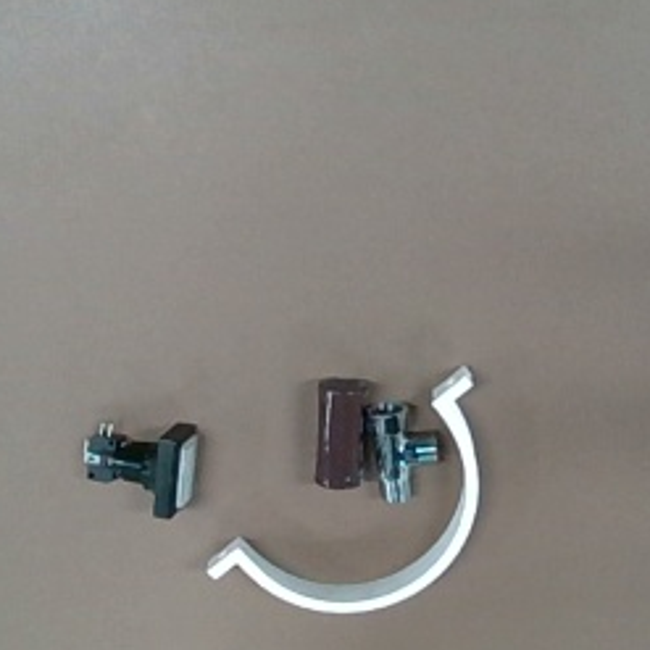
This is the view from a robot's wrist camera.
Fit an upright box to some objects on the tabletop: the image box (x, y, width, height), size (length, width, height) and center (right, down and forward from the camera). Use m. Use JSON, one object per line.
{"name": "dark brown cylinder", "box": [313, 376, 61, 113], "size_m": [0.061, 0.030, 0.027], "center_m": [0.009, 0.062, 0.599]}
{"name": "white curved plastic part", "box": [208, 366, 271, 247], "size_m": [0.194, 0.094, 0.025], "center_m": [0.033, 0.118, 0.611]}

